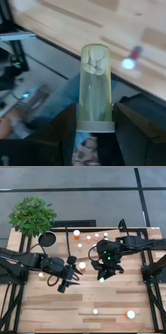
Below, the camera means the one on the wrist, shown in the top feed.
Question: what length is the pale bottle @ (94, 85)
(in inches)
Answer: 2.5

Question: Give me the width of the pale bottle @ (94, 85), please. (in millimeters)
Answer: 22

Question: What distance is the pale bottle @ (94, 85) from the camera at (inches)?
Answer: 4.1

